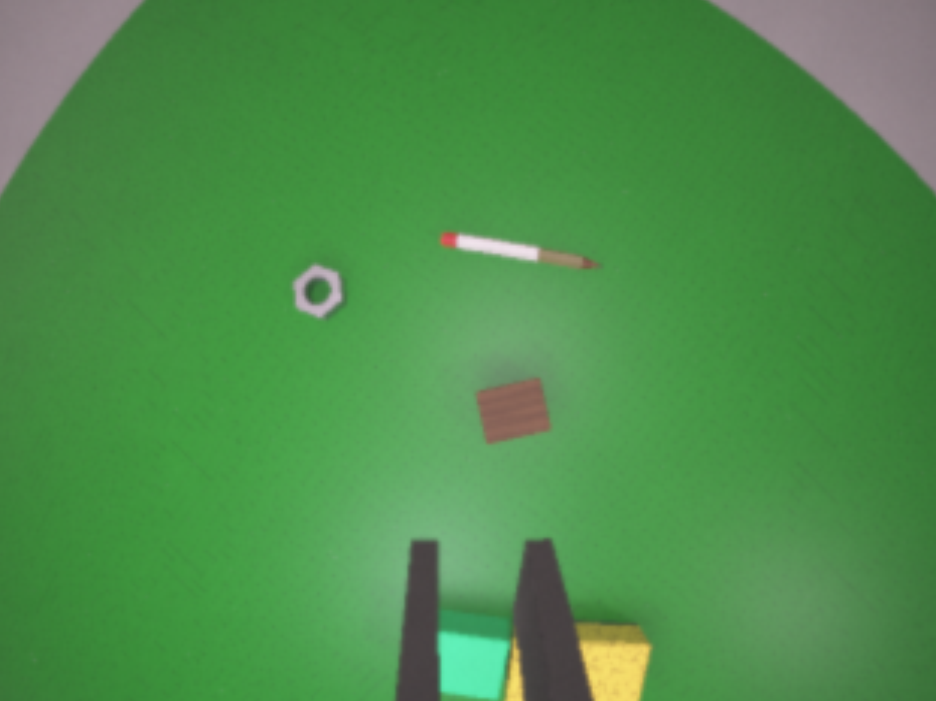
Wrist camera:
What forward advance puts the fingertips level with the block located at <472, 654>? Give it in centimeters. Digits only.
12.6

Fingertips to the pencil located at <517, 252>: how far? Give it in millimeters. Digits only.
294

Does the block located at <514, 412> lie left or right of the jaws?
right

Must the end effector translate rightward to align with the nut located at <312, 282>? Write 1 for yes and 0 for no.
0

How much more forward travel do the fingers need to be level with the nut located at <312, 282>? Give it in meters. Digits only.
0.296

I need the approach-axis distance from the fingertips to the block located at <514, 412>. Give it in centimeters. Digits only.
21.3

